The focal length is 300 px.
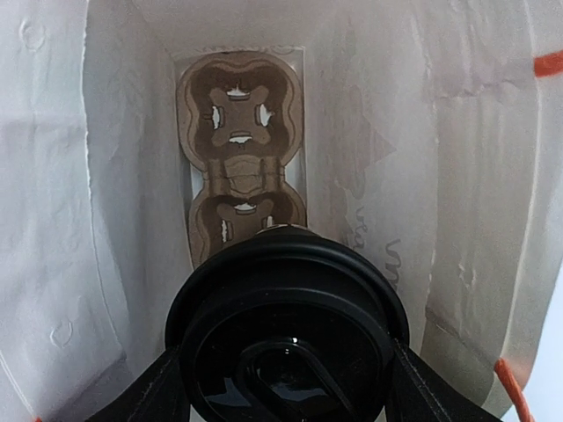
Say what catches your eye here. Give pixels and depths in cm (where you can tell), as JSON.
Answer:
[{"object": "takeout coffee", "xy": [286, 338], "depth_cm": 8.0}, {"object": "brown cardboard cup carrier", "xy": [239, 132]}]

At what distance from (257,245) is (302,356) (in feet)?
0.117

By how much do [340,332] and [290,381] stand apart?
23 millimetres

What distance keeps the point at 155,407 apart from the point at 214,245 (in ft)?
0.671

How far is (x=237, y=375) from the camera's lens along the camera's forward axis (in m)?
0.081

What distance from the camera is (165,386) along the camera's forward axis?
74mm

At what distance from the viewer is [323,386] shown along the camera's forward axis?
8.1 centimetres

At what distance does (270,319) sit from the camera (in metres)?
0.079

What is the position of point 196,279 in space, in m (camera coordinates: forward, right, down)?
(0.090, -0.027, 0.022)

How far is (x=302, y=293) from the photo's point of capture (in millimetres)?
77

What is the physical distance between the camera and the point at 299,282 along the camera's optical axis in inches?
3.14

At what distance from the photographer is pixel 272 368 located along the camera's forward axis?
81 millimetres

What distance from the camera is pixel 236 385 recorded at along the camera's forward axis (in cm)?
8.2

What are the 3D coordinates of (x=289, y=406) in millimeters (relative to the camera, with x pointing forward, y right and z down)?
(83, 2, 64)
